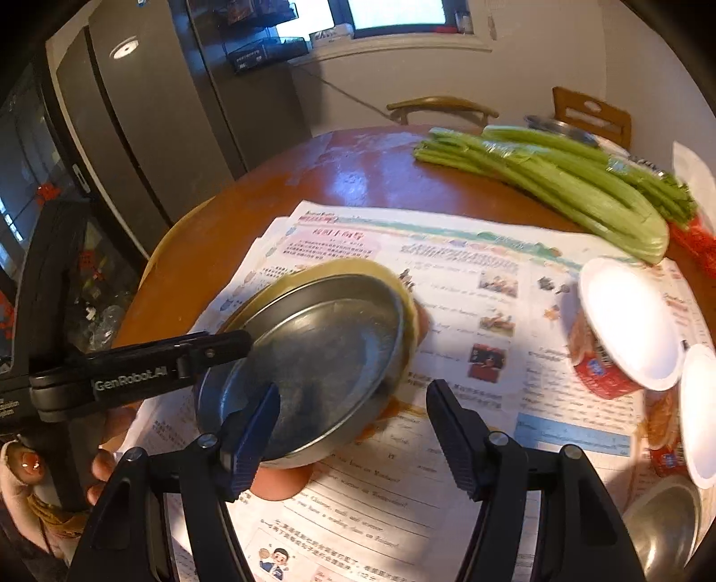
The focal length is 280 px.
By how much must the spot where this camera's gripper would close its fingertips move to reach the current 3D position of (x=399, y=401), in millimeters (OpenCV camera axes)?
(28, 21, 40)

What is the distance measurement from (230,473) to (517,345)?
0.623 feet

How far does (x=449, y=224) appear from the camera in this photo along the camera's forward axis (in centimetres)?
27.0

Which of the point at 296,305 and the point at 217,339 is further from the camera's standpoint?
the point at 296,305

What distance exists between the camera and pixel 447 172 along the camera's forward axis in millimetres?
356

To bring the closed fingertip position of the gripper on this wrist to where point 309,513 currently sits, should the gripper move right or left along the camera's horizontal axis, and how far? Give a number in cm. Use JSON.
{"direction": "left", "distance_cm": 2.9}

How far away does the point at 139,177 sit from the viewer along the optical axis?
2.603 ft

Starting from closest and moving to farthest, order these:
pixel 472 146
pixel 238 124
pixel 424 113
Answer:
pixel 472 146 < pixel 238 124 < pixel 424 113

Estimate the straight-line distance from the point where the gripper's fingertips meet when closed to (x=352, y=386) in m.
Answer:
0.018

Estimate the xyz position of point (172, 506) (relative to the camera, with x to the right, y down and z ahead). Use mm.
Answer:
(-142, 150, 136)

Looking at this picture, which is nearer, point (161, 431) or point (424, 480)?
point (424, 480)

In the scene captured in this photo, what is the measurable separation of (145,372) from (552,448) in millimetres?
222

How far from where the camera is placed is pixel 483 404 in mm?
155

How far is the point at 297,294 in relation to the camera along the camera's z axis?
0.672 ft

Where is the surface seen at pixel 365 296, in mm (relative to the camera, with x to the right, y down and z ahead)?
(7, -11, 180)

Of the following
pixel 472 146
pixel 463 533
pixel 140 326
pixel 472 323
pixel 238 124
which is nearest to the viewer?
pixel 463 533

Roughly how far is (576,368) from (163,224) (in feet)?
4.765

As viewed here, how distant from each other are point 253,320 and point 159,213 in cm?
120.5

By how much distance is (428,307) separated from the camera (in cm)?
21.0

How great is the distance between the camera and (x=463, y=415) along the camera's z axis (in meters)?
0.087

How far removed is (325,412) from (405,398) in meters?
0.056

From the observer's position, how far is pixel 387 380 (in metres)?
0.120

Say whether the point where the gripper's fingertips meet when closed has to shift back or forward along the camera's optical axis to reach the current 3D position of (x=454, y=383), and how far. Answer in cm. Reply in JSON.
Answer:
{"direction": "forward", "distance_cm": 3.9}

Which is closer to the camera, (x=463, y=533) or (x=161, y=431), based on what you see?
(x=463, y=533)

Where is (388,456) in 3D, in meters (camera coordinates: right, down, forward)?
(0.020, 0.086, 0.148)

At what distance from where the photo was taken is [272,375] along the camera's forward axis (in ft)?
0.573

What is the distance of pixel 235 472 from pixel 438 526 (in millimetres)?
121
